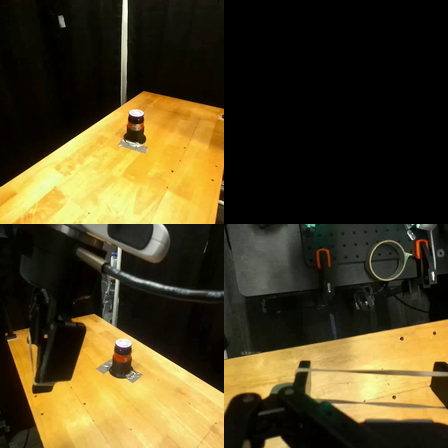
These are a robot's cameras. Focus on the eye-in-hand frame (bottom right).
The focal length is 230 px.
Please determine how far apart the black side table at (262, 270) and the tape roll at (368, 262) are. (in mm)
246 mm

Tell me the distance from the viewpoint to the black side table at (262, 270). (in mm)
518 mm

i need the depth for the tape roll at (368, 262)
(in mm)
539 mm

Which of pixel (269, 261) and pixel (302, 312) is the camera farther from?
pixel (302, 312)

Tell me the distance between pixel (353, 414) and pixel (339, 277). (in mm)
318 mm

How far into the scene is pixel (377, 387), counting from the camera? (in mm)
518 mm

From this vantage point, how far off is pixel (353, 414)? (in mm)
509 mm

